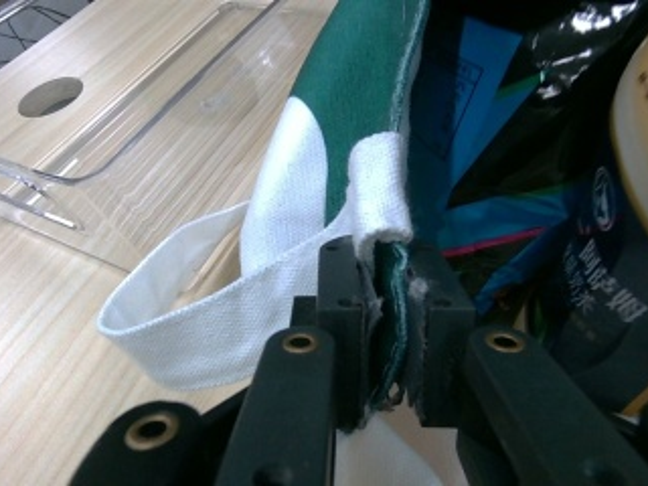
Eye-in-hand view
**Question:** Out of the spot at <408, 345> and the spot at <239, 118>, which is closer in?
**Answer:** The spot at <408, 345>.

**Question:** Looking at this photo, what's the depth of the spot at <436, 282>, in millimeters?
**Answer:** 82 millimetres.

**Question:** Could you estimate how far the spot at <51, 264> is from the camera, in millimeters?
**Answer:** 235 millimetres.

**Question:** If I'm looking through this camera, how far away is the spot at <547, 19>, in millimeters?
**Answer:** 85 millimetres.

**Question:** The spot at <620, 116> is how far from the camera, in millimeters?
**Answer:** 73 millimetres.

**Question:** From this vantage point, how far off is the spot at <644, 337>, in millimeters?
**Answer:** 91 millimetres.

